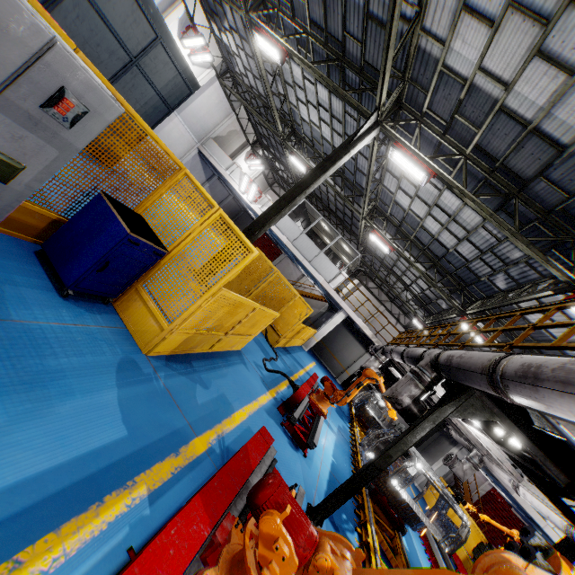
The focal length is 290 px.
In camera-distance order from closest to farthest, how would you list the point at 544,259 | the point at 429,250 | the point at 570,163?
1. the point at 570,163
2. the point at 544,259
3. the point at 429,250

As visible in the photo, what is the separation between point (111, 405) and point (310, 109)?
16.7 m

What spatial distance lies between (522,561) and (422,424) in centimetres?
301

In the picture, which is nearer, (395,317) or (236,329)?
(236,329)

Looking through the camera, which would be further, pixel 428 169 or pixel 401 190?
pixel 401 190

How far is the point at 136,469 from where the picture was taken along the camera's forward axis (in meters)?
2.78

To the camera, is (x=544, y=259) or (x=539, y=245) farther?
(x=539, y=245)

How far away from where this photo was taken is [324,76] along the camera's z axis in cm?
1049

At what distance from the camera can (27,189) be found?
271 centimetres

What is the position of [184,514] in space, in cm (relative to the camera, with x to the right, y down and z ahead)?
(-76, 167, 211)

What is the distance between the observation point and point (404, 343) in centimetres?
1334

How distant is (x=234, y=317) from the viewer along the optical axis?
5.63m

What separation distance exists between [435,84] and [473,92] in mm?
1185

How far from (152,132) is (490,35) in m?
7.49

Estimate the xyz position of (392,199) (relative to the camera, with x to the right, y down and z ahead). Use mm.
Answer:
(5458, -4568, 14992)

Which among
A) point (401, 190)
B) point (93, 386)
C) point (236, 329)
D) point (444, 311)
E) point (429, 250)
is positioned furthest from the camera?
point (444, 311)

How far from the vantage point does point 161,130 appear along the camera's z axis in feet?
69.7

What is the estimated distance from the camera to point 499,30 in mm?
6121

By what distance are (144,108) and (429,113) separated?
954 cm

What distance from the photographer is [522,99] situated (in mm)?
6699

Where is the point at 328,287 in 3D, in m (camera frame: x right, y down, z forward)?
(2.82, -0.03, 19.84)

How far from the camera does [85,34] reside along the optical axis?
7.65m

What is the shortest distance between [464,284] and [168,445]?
1620cm
